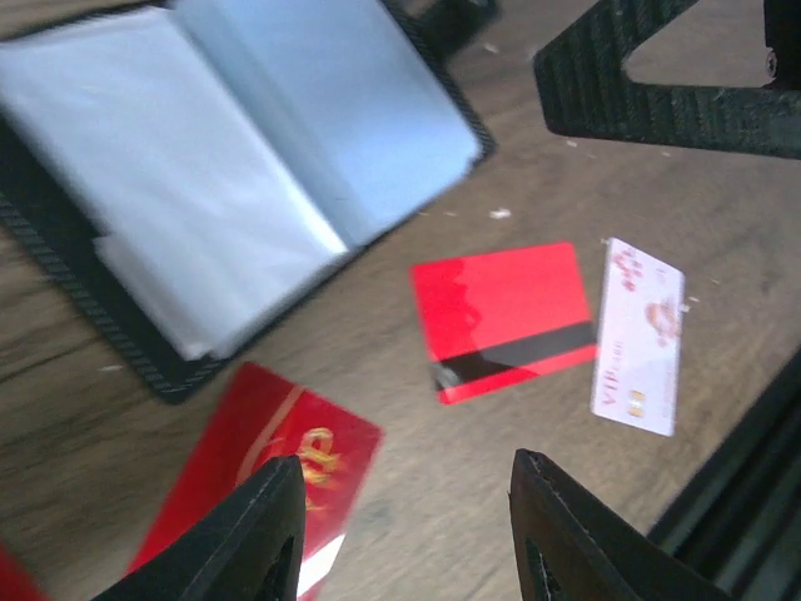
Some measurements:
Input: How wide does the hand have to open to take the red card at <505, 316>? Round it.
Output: 5 cm.
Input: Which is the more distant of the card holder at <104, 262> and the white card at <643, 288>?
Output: The white card.
